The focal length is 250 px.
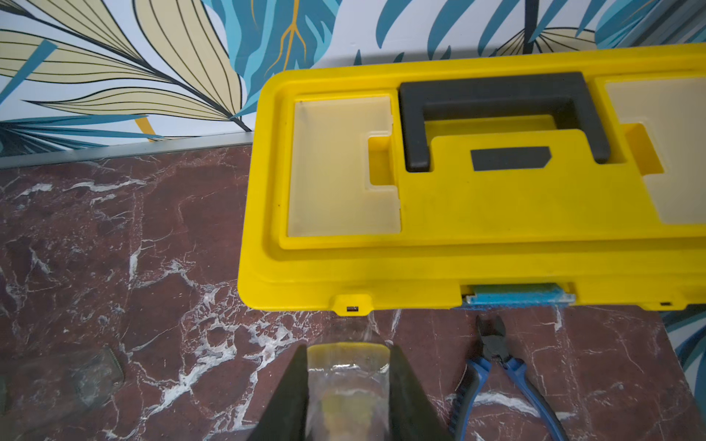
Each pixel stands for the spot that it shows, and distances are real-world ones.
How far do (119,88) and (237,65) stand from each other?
16.5cm

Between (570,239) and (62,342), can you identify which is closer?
(570,239)

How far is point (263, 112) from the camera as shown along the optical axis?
17.7cm

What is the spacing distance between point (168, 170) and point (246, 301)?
324 millimetres

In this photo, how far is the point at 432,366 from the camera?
0.280 metres

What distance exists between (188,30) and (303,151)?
0.233 m

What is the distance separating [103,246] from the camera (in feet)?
1.146

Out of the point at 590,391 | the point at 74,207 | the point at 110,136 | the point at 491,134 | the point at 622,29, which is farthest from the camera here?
the point at 110,136

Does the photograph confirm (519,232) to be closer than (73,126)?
Yes

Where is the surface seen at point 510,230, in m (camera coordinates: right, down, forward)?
(0.093, 0.007, 0.142)

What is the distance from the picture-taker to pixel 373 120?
0.171 m

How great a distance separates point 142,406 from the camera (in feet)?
0.941

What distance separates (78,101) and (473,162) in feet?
1.637

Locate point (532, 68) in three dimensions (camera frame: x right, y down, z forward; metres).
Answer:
(0.132, -0.098, 0.175)

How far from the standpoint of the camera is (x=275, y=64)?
0.314 meters

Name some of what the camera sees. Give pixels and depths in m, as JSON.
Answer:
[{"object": "yellow toolbox", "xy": [477, 236], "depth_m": 0.142}]

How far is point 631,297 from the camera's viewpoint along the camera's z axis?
150mm

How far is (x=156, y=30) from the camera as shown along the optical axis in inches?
10.59
